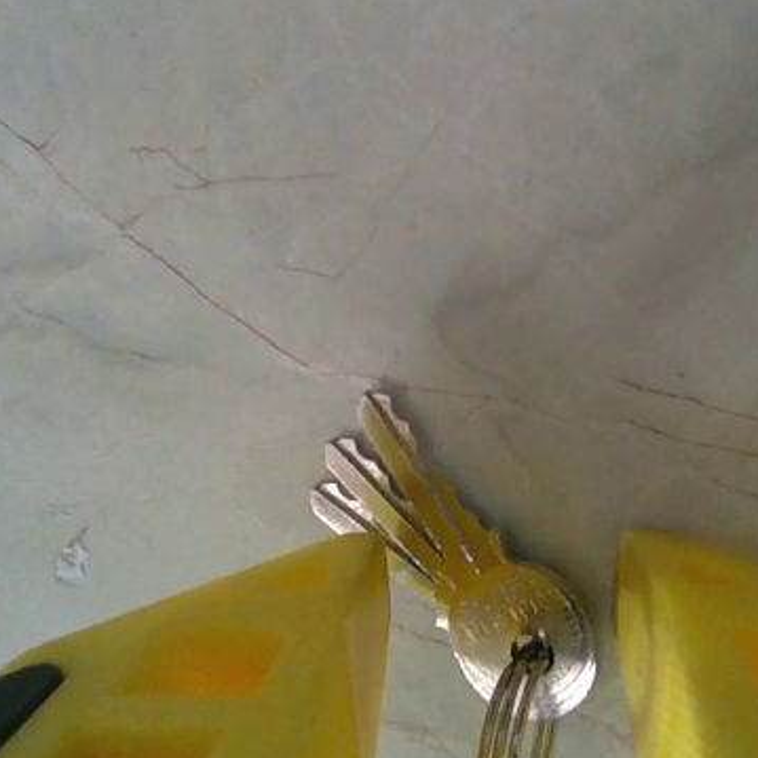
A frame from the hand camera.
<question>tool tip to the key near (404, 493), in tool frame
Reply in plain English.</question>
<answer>Estimate: 1.2 cm left, 0.4 cm up and 0.8 cm forward.</answer>
